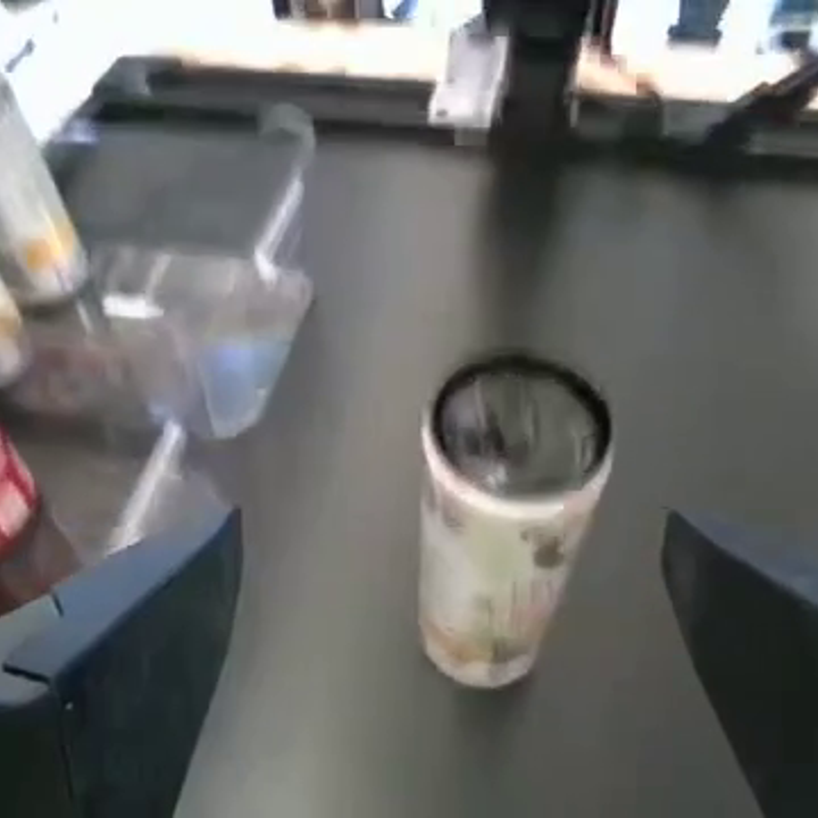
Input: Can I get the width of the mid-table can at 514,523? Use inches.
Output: 2.1
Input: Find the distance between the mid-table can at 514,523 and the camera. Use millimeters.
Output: 211
